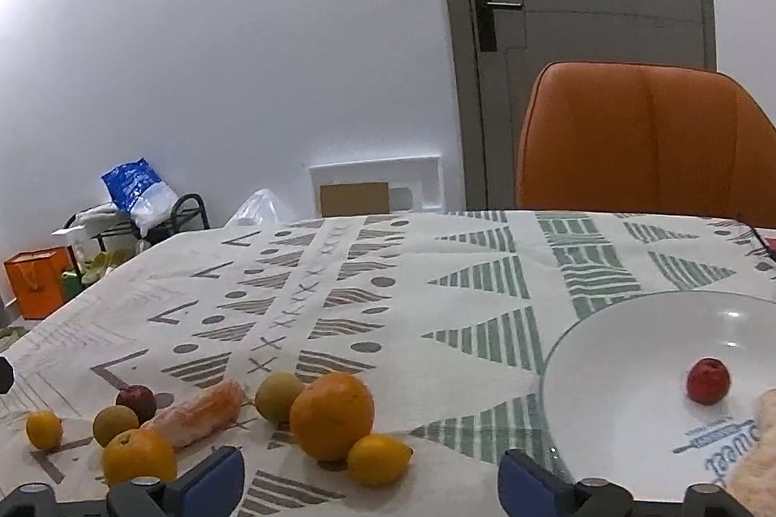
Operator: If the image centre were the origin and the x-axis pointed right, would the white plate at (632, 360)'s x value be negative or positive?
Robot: positive
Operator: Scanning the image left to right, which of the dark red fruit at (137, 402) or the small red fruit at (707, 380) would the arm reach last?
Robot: the small red fruit
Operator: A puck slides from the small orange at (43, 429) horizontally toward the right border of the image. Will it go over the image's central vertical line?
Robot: yes
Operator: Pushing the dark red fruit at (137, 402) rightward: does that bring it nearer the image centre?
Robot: yes
